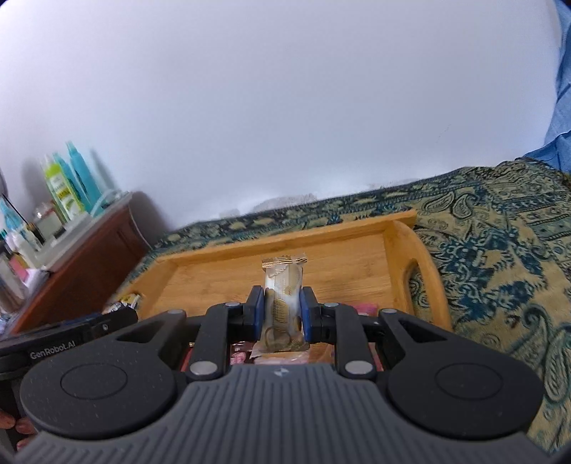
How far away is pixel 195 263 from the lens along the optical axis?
37.0 centimetres

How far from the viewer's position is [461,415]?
0.112ft

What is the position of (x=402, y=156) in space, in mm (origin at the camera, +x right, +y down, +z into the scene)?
(214, -125, 429)

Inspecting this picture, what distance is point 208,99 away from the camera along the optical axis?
438mm

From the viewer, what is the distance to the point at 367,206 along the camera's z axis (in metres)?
0.373

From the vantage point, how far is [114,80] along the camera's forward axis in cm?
43.1

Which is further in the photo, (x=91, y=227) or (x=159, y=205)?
(x=159, y=205)

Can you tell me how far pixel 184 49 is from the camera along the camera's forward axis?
0.385 meters

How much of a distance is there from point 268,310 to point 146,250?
552mm

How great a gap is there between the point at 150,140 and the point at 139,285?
33.5 centimetres

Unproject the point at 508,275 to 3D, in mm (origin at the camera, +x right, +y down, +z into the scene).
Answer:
(203, 44, 172)

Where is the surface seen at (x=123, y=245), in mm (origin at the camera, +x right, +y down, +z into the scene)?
(-351, 41, 512)

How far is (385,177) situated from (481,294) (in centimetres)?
32.0

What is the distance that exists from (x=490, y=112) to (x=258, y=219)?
0.474 metres

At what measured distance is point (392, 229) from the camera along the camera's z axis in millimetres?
264

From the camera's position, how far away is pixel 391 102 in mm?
384

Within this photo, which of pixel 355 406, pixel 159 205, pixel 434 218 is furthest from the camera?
pixel 159 205

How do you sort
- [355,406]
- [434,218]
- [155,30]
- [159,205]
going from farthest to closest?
[159,205] → [155,30] → [434,218] → [355,406]

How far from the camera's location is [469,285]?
189 mm

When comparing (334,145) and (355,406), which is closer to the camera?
(355,406)

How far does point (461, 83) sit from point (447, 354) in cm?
47.2

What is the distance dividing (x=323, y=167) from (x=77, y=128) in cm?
63.6
